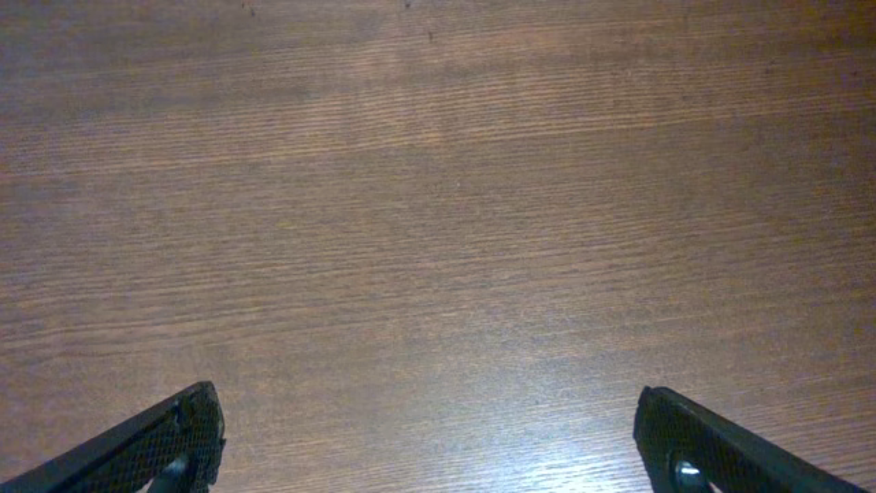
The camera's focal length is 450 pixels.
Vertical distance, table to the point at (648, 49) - 0 millimetres
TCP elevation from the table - 176 millimetres
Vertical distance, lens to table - 272 millimetres
